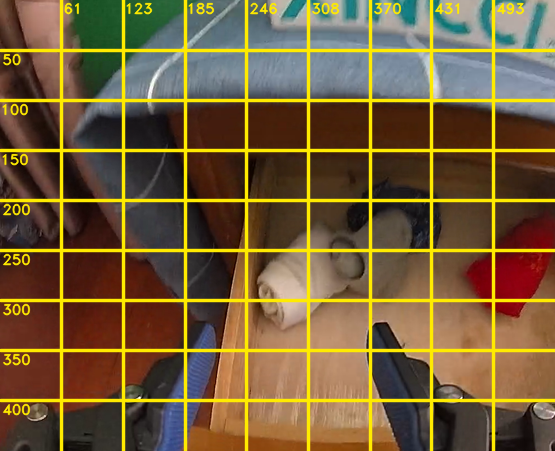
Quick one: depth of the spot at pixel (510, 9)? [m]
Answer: 0.128
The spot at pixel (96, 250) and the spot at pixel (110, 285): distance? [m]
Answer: 0.115
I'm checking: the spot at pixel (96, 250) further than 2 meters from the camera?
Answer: No.
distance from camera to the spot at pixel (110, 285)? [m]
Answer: 0.636
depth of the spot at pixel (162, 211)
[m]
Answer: 0.245
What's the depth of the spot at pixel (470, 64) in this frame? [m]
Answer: 0.130
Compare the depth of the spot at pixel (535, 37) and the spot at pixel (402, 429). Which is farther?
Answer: spot at pixel (535, 37)
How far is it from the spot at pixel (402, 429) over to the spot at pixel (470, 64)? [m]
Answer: 0.156
